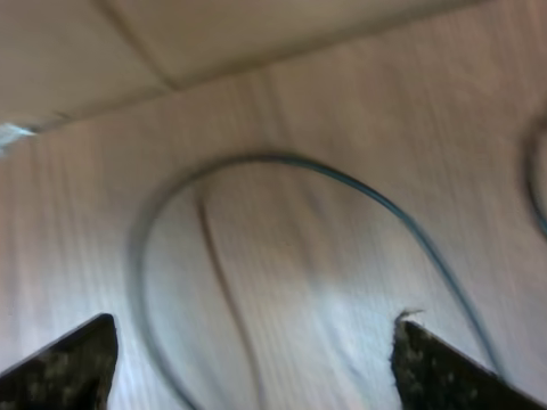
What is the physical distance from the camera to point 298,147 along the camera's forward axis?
0.691 feet

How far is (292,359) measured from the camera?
0.698ft

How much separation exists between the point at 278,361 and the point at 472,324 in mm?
111

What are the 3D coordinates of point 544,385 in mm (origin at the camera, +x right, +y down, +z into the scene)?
(151, 101, 210)

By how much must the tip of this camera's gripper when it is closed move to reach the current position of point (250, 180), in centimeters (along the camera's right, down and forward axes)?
(-0.9, -4.8, 11.6)

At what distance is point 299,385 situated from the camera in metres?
0.213

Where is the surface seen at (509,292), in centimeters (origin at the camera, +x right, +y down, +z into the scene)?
(13.2, 4.9, 20.9)

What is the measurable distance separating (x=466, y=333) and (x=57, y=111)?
0.878ft

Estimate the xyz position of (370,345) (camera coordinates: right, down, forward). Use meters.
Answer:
(0.055, 0.080, 0.212)

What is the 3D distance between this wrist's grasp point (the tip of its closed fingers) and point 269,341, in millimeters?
126

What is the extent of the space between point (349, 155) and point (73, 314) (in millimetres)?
187

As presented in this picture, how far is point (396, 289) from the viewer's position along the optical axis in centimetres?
21.1

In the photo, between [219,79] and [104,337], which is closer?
[104,337]

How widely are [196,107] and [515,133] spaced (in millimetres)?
179

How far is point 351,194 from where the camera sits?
21.0cm

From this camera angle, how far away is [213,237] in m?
0.213

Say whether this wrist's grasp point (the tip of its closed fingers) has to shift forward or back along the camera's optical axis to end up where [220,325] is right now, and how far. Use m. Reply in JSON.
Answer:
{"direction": "forward", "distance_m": 0.118}

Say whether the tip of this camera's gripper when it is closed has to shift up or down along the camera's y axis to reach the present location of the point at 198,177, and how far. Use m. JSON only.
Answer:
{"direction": "up", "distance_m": 0.050}

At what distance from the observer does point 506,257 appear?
209 millimetres

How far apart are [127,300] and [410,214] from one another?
6.72 inches

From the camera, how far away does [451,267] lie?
0.688ft

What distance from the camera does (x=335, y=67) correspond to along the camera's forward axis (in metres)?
0.210

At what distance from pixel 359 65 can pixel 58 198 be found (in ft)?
0.628

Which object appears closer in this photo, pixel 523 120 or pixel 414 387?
pixel 414 387

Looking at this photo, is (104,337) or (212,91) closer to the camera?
(104,337)
